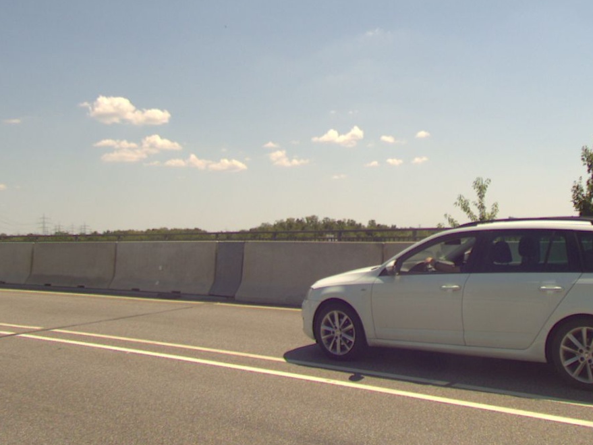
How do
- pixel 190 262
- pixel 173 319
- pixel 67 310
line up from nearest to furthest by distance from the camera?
pixel 173 319 → pixel 67 310 → pixel 190 262

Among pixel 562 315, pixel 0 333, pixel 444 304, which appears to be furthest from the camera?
pixel 0 333

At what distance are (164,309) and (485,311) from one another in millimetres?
7793

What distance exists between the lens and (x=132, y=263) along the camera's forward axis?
1616 centimetres

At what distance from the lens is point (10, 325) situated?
1124 centimetres

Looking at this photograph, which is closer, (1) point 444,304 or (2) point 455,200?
(1) point 444,304

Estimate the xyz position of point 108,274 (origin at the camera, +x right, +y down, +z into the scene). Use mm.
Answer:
(-4508, 1223, 16716)

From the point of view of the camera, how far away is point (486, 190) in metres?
16.2

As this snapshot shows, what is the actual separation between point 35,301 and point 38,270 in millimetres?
3342

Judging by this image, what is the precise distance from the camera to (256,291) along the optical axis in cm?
1338

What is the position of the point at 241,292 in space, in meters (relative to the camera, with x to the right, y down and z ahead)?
(-1.08, 1.35, 13.63)

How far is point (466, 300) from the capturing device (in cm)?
628

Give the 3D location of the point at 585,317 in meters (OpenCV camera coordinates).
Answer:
(2.46, 0.78, 5.57)

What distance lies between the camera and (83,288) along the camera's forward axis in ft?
55.7

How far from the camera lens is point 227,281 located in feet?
46.2

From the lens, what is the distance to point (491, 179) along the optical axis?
16386mm

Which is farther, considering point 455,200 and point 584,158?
point 455,200

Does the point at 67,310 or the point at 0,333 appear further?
the point at 67,310

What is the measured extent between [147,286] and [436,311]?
10245 millimetres

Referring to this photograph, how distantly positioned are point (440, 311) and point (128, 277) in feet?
36.6

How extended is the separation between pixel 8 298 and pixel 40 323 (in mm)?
5365

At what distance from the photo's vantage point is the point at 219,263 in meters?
14.3

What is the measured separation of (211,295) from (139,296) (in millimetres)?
2103
